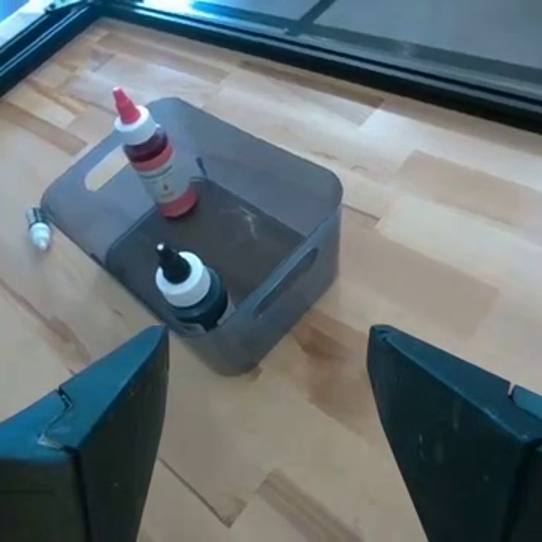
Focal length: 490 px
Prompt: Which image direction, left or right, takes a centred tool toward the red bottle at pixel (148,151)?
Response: left

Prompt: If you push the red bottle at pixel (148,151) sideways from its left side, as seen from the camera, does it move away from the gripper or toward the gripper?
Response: toward the gripper

